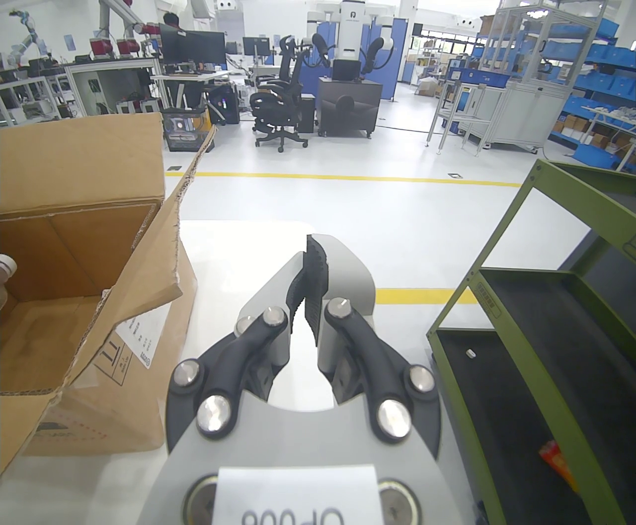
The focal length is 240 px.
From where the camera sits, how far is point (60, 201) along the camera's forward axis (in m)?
0.290

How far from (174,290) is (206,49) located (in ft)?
12.308

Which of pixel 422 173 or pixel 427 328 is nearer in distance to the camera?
pixel 427 328

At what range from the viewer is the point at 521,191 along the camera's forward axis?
51.7cm

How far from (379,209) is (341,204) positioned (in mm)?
307

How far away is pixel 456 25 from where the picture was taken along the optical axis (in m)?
4.450

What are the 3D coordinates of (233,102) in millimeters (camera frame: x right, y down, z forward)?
(-1058, -2220, 3405)

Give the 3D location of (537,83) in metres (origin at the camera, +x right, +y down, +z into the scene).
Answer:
(3.099, -2.277, 2.772)

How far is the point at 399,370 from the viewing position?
0.071 metres

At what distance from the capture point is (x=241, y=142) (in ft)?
9.943

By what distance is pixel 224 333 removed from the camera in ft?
1.118

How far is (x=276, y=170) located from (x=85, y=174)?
7.239ft

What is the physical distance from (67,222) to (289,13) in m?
5.932

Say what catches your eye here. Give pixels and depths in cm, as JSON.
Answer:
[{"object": "green cart", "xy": [546, 299], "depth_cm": 61.7}, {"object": "white table", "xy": [238, 238], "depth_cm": 50.8}, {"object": "box", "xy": [80, 165], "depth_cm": 29.5}]

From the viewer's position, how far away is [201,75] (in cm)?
259.4

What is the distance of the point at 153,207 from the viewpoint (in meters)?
0.305

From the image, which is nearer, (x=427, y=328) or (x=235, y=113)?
(x=427, y=328)

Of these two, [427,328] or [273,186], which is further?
[273,186]
